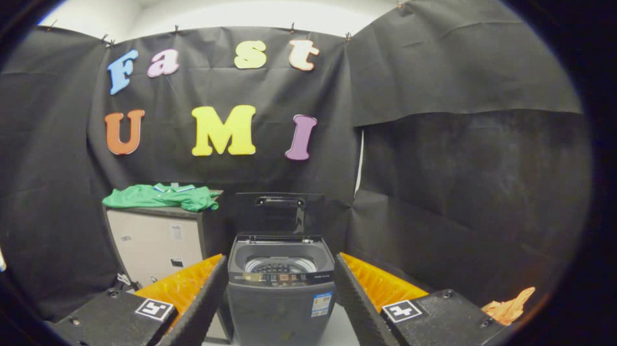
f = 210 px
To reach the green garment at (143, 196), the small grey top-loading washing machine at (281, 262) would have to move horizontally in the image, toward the left.
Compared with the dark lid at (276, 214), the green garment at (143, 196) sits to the left in the photo.
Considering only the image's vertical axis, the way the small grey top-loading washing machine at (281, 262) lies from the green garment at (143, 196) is down.
